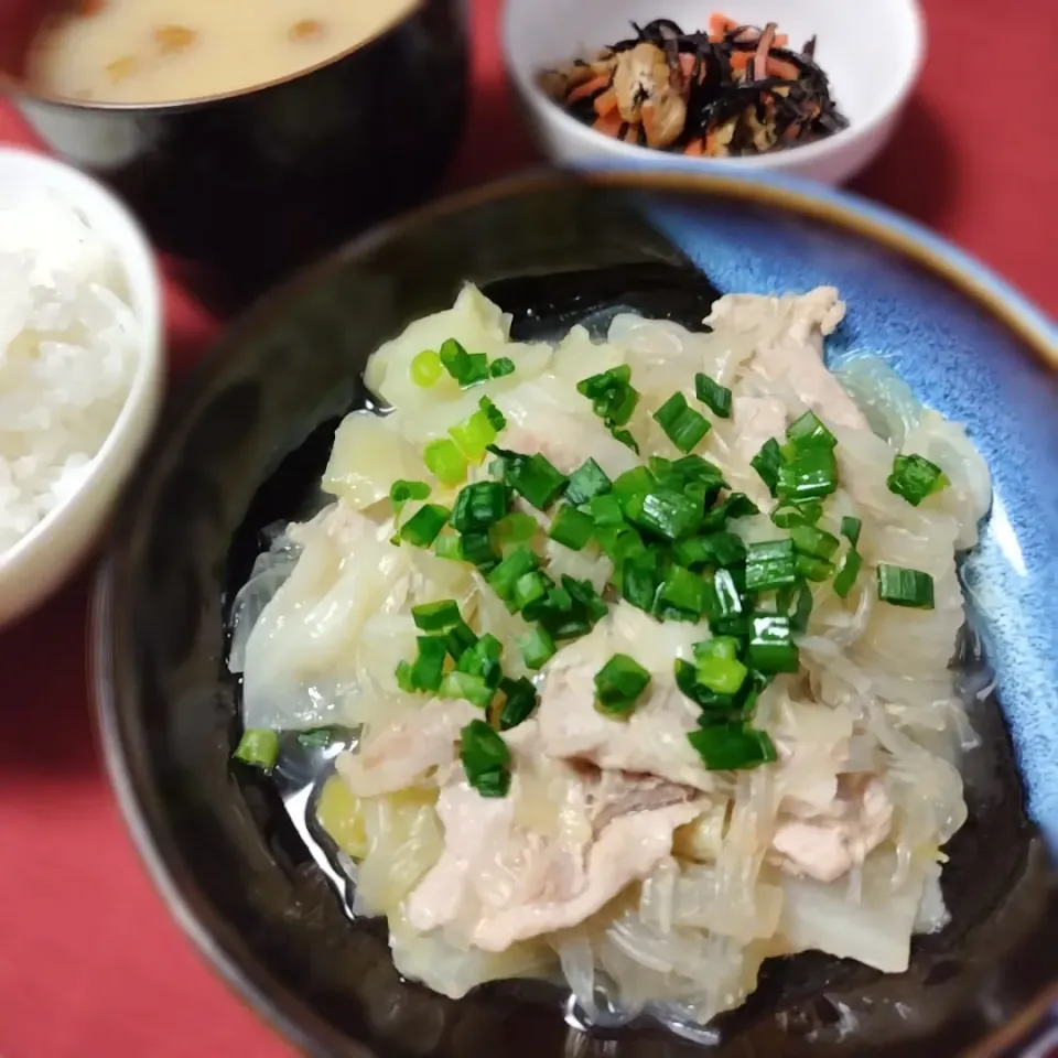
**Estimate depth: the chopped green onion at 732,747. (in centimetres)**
28.9

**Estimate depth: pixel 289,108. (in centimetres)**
32.3

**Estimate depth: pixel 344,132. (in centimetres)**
33.7

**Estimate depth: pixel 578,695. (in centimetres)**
29.7

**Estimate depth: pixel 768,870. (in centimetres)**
29.5

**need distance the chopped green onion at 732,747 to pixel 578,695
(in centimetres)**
2.9

